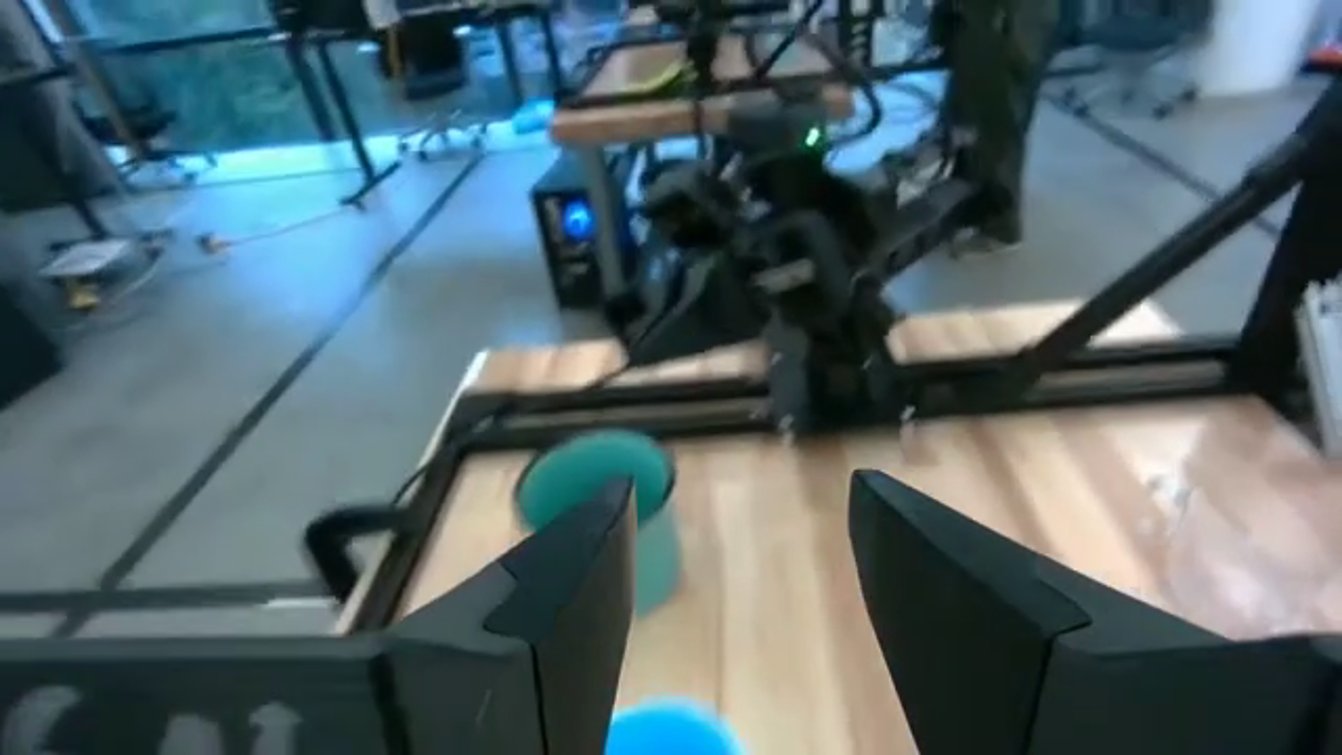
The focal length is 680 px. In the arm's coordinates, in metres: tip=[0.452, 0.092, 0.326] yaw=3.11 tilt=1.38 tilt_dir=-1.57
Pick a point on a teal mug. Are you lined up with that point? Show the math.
Teal mug: pixel (609, 454)
Spot straight below the gripper: below the picture
Error right in the picture ≈ -0.092 m
Error up in the picture ≈ 0.316 m
Picture right, in the arm's axes = (cos(yaw), sin(yaw)) = (cos(3.11), sin(3.11)) = (-1.000, 0.032)
Picture up, in the arm's axes = (-sin(yaw), cos(yaw)) = (-0.032, -1.000)
Move = error right × picture right + error up × picture up = -0.092 × (-1.000, 0.032) + 0.316 × (-0.032, -1.000) = (0.082, -0.319) m
New position = tip + move = (0.452, 0.092) + (0.082, -0.319) = (0.534, -0.227) m
Length of the move = √(0.082² + (-0.319)²) = 0.329 m
Lined up (within 0.02 m)? 0.329 ≥ 0.02, so no
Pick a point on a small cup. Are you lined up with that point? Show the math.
Small cup: pixel (674, 724)
Spot straight below the gripper: below the picture
Error right in the picture ≈ -0.044 m
Error up in the picture ≈ 0.114 m
Picture right, in the arm's axes = (cos(yaw), sin(yaw)) = (cos(3.11), sin(3.11)) = (-1.000, 0.032)
Picture up, in the arm's axes = (-sin(yaw), cos(yaw)) = (-0.032, -1.000)
Move = error right × picture right + error up × picture up = -0.044 × (-1.000, 0.032) + 0.114 × (-0.032, -1.000) = (0.040, -0.115) m
New position = tip + move = (0.452, 0.092) + (0.040, -0.115) = (0.492, -0.023) m
Length of the move = √(0.040² + (-0.115)²) = 0.122 m
Lined up (within 0.02 m)? 0.122 ≥ 0.02, so no
